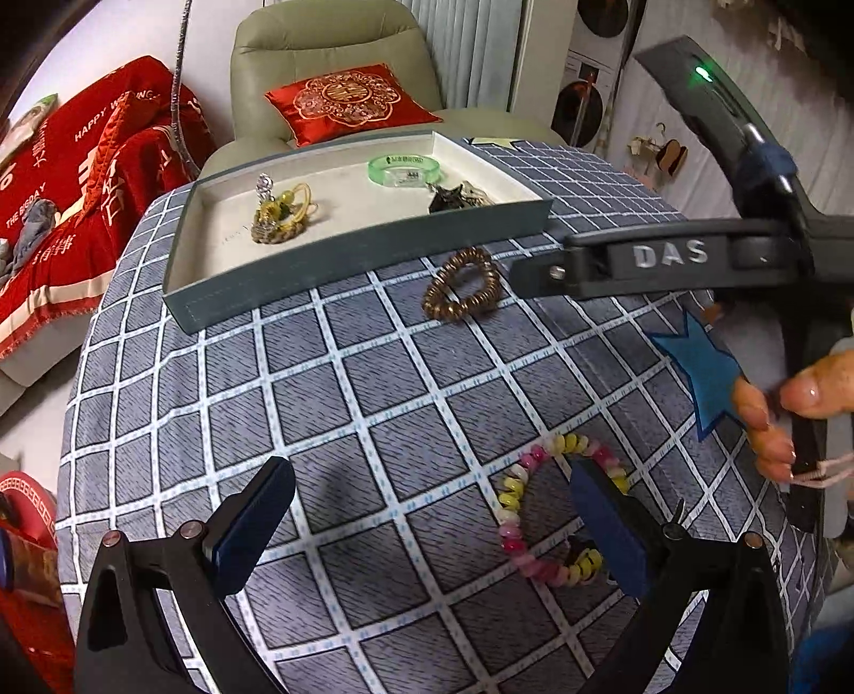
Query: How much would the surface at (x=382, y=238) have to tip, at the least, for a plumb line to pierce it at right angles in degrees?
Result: 86
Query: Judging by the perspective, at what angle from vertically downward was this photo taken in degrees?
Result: 39
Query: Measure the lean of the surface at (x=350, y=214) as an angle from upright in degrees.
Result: 89
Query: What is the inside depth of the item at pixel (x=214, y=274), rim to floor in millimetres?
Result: 31
